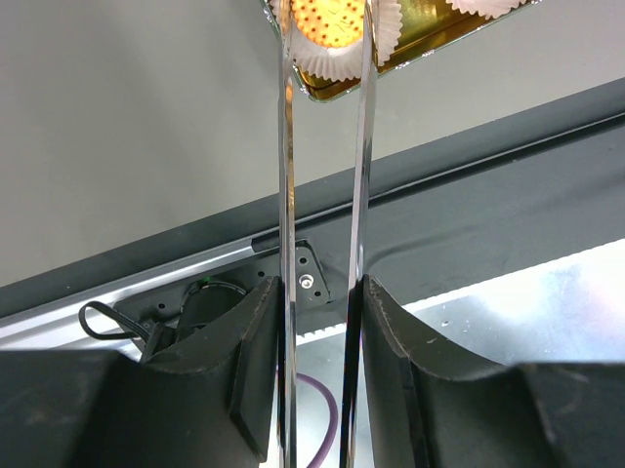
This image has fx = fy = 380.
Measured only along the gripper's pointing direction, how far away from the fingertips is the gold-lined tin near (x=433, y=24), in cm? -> Approximately 16.4 centimetres.
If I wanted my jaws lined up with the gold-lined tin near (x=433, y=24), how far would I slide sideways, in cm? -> 6.7 centimetres right to line up with the gold-lined tin near (x=433, y=24).
